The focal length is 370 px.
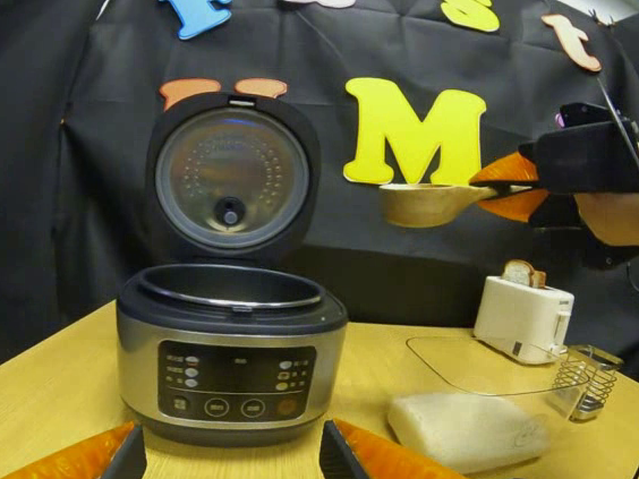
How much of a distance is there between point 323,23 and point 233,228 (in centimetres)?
70.5

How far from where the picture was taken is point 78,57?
0.708m

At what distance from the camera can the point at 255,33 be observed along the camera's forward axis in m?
0.770

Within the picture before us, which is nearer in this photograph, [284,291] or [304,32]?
[284,291]

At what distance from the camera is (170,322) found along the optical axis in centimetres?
21.8

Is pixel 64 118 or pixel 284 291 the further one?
pixel 64 118

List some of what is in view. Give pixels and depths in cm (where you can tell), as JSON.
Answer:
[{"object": "rice cooker", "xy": [231, 367], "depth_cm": 22.4}, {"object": "wooden spoon", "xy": [423, 204]}, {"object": "white toaster", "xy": [522, 316], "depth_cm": 58.5}, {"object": "wire chopstick holder", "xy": [589, 384]}]

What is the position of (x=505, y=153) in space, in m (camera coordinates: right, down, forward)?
(0.431, -0.228, 0.718)

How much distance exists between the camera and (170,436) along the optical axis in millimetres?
233

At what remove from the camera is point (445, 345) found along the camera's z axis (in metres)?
0.651

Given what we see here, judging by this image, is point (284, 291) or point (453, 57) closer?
point (284, 291)

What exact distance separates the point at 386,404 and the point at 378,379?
77 mm

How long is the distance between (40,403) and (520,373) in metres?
0.691

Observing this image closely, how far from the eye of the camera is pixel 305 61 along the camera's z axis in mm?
764

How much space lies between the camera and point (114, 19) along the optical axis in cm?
75.2

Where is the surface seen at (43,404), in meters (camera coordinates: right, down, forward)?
(-0.260, 0.179, 0.235)

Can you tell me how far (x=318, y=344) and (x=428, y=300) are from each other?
581mm

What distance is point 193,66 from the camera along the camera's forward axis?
0.767 meters
